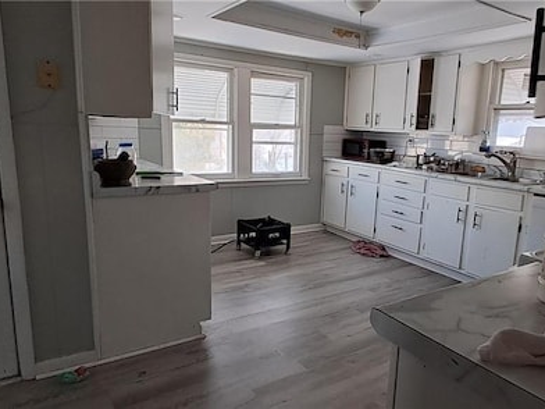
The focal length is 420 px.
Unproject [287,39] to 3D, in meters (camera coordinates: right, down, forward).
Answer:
(0.14, -1.50, 3.86)

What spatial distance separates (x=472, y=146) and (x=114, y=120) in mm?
3372

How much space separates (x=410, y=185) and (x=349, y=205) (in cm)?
98

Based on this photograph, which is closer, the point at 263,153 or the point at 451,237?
the point at 451,237

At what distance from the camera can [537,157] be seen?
344 centimetres

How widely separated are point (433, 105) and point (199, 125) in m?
2.40

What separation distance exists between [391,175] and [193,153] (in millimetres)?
2072

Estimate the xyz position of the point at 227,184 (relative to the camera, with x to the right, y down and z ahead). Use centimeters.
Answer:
(-48, -22, 470)

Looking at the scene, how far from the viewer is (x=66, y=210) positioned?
2.16m

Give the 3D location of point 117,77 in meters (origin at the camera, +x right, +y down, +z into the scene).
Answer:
(-0.70, -0.58, 2.02)

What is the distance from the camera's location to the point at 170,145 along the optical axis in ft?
14.1

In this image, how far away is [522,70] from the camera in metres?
3.52

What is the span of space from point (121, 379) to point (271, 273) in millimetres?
1736

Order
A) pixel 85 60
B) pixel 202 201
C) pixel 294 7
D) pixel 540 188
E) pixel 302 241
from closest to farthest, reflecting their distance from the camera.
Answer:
1. pixel 85 60
2. pixel 202 201
3. pixel 540 188
4. pixel 294 7
5. pixel 302 241

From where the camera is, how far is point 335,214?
513cm

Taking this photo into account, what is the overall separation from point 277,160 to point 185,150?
1.13 metres

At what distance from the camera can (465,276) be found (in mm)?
3585

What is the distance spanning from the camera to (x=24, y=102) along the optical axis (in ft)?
6.58

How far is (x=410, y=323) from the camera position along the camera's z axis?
0.78 metres

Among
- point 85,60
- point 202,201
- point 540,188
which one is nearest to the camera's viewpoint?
point 85,60

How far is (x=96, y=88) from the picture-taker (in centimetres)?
201

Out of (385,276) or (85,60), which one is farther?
(385,276)

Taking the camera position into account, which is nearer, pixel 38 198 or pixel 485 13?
pixel 38 198
